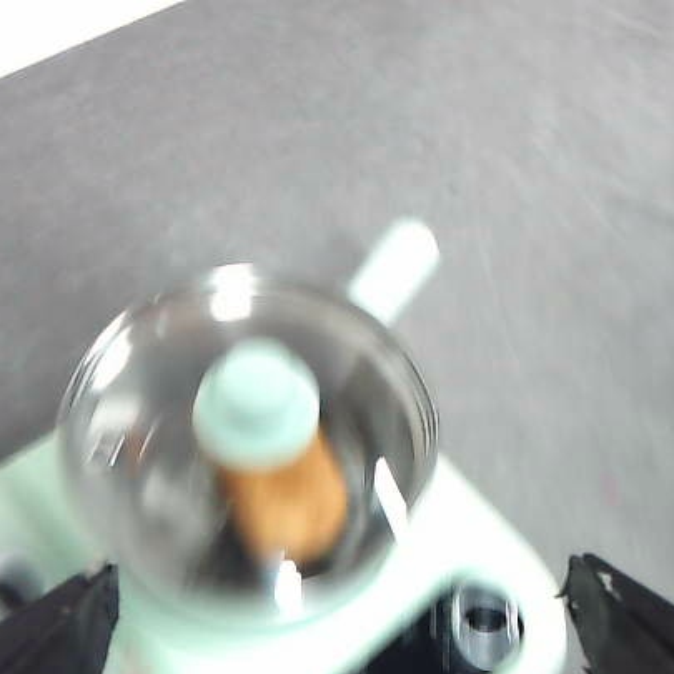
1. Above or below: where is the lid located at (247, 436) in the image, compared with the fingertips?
Above.
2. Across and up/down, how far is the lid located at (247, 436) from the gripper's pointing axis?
Left by 3.9 cm, then down by 4.3 cm.
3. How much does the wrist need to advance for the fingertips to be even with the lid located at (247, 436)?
16.1 cm.
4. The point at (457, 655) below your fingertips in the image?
Yes.
